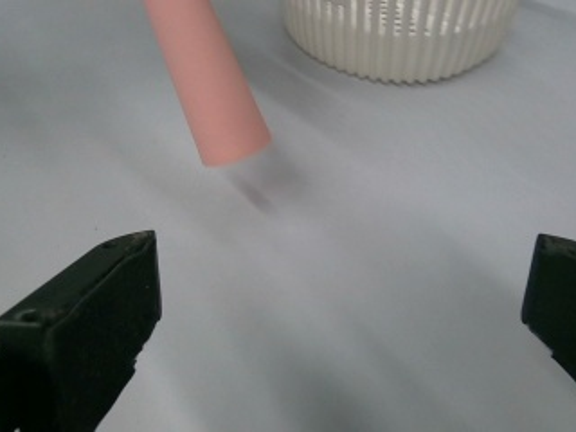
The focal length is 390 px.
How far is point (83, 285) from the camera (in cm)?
6.6
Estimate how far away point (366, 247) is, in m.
0.16
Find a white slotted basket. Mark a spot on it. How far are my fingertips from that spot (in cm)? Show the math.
Where the fingertips would meet: at (332, 238), depth ≈ 11.2 cm
White slotted basket: at (398, 40), depth ≈ 20.3 cm
Forward = object depth − fingertip depth = 20.3 − 11.2 = 9.1 cm
Right of the fingertips ≈ 4.2 cm
Down from the fingertips ≈ -9.8 cm
Distance = √(forward² + right² + down²) = √(9.1² + 4.2² + (-9.8)²) = 14.0 cm
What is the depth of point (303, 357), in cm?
13.9
